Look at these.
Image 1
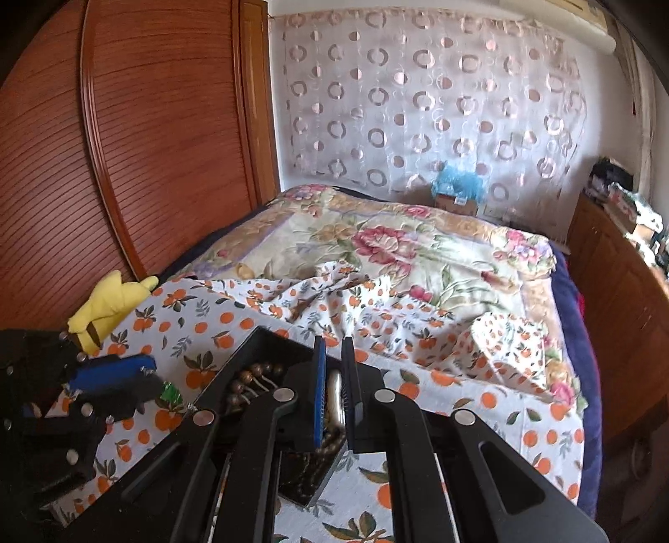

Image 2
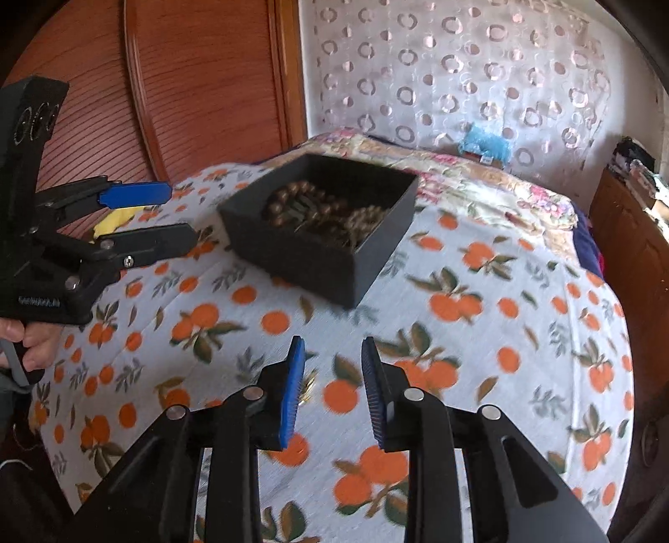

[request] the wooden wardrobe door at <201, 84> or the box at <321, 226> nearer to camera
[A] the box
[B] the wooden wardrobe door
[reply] [A] the box
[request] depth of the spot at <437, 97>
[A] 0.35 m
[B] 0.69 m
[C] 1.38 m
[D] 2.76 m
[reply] [C] 1.38 m
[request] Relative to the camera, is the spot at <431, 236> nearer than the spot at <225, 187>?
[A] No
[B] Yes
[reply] [B] Yes
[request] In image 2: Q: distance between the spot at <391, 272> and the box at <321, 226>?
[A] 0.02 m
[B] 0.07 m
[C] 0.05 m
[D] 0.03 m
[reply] [B] 0.07 m
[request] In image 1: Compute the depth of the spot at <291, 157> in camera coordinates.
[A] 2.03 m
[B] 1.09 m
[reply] [A] 2.03 m
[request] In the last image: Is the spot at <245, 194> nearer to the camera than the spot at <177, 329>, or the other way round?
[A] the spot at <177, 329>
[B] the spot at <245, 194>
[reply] [A] the spot at <177, 329>
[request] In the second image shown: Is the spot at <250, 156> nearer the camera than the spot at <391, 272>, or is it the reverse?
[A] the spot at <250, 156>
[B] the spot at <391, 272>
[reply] [B] the spot at <391, 272>
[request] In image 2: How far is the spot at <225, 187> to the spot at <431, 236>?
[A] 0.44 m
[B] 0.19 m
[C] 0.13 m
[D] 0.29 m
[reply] [D] 0.29 m
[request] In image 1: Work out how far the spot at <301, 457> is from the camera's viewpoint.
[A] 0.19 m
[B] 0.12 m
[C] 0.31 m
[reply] [A] 0.19 m
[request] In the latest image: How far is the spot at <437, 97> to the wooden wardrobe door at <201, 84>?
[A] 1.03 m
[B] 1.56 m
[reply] [B] 1.56 m
